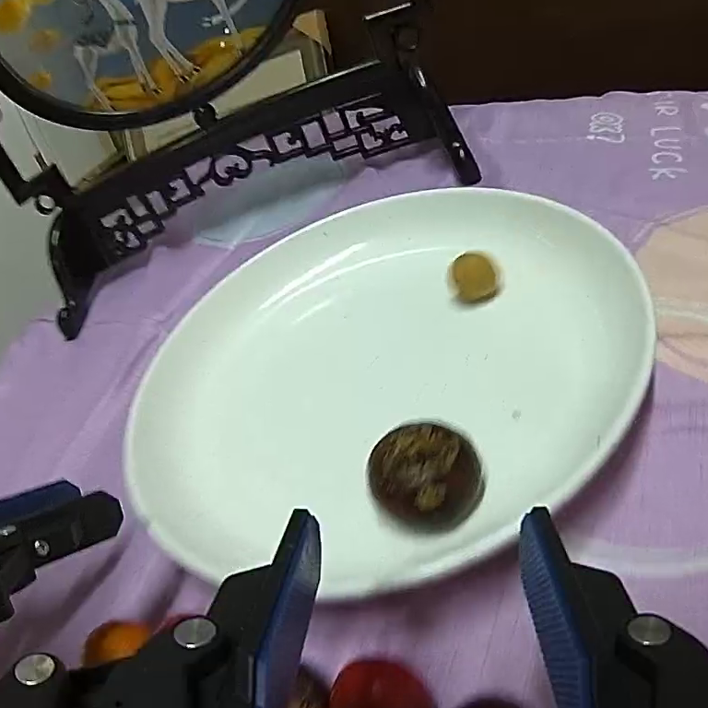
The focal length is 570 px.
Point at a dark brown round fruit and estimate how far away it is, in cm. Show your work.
Position in the image: (426, 477)
Edge pixels: (369, 486), (481, 468)
Span in the image = √((481 - 369)² + (486 - 468)²) = 113 px
Actual span ≈ 4.1 cm
Depth = focal length × actual span / span in the image = 570 × 4.1 / 113 = 20.7 cm
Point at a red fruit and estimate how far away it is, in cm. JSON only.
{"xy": [383, 692], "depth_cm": 15.1}
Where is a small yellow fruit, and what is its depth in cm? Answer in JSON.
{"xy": [477, 277], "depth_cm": 28.9}
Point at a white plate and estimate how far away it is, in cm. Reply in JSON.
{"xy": [295, 379], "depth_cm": 29.5}
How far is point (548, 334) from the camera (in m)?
0.263
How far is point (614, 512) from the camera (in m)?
0.200
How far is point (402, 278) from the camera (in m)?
0.327
